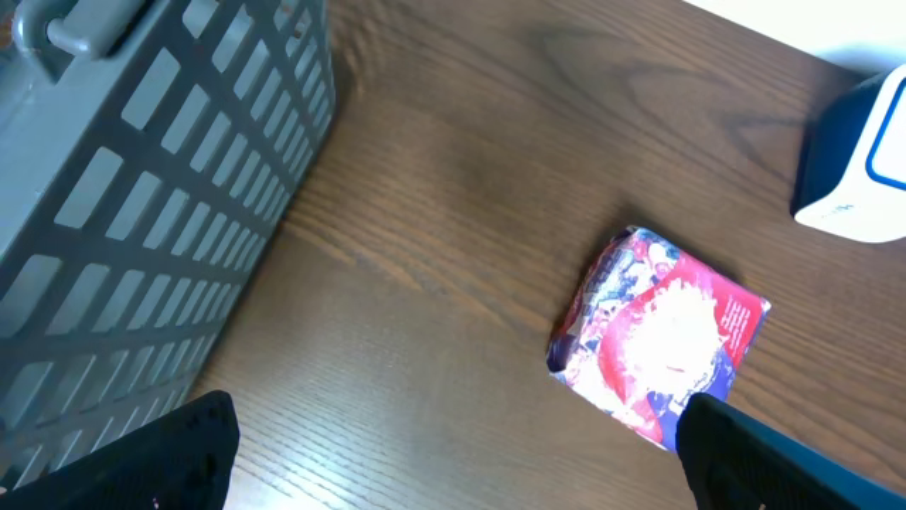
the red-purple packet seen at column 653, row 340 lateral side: Right.
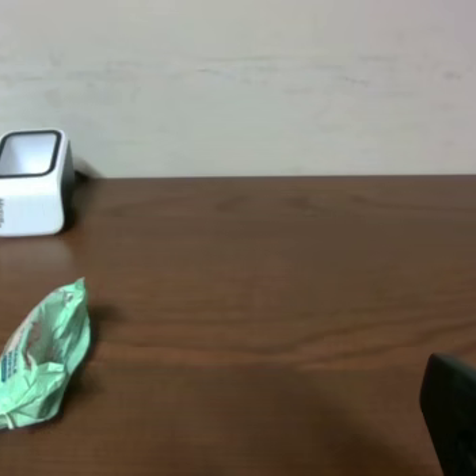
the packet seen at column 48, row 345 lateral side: Left.
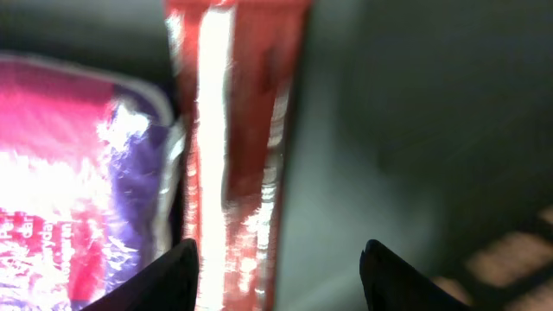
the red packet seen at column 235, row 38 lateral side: Left.
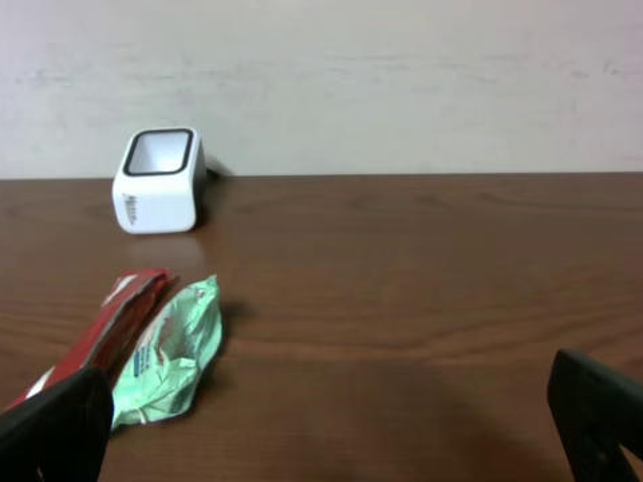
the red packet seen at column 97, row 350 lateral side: Left.
